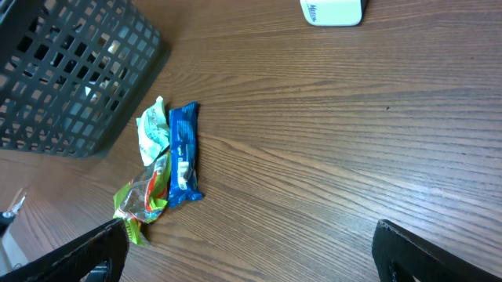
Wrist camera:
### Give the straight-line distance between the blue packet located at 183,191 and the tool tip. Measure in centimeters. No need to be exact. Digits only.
33

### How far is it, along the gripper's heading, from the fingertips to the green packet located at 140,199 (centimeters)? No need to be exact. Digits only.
26

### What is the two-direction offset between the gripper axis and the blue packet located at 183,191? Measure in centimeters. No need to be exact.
left 11, down 17

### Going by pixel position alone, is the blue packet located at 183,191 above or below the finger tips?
above

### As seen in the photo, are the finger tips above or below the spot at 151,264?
above

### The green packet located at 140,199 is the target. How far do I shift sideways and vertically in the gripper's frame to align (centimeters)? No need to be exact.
left 18, down 19

